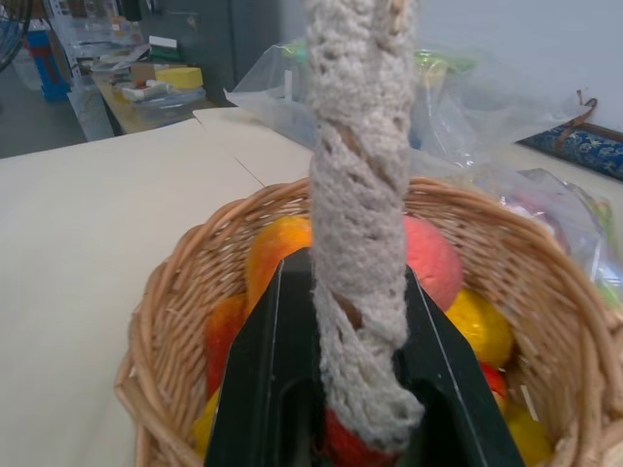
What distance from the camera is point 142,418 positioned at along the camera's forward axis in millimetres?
118

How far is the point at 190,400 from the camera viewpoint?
0.570 ft

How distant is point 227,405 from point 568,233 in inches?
12.96

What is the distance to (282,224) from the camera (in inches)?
8.03

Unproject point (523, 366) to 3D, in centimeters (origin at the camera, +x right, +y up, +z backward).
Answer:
(11.4, -7.0, -19.9)

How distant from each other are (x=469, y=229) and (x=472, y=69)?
0.280m

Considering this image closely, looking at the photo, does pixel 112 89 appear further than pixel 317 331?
Yes

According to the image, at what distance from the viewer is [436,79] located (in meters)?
0.407

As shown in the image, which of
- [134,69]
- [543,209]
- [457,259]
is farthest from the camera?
[134,69]

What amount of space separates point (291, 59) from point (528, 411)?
0.495 metres

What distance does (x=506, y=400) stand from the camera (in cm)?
19.1

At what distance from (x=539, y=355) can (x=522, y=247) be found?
0.057 meters

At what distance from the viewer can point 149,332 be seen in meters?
0.153

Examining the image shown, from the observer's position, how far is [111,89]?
1.073m

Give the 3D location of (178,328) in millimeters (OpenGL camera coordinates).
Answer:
(-61, -45, -182)

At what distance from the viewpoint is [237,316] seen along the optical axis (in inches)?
7.78

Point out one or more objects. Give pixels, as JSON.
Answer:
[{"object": "basket handle", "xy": [361, 196]}]

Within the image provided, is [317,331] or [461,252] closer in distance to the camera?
[317,331]
